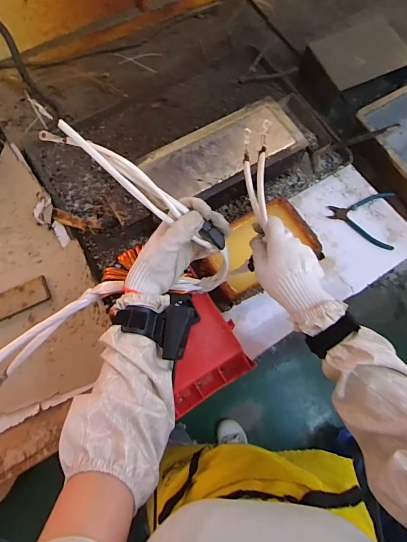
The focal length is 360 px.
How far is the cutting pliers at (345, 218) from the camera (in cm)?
73.6
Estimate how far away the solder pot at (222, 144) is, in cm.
73.0
